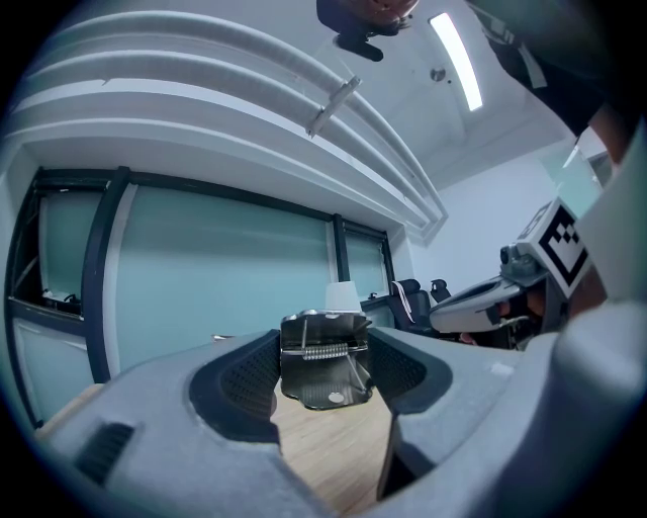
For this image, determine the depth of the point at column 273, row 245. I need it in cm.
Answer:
107.1 cm
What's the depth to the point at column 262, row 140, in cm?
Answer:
77.5 cm
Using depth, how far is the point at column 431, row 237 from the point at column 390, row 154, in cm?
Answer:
156.1 cm
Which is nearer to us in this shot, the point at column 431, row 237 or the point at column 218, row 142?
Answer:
the point at column 218, row 142
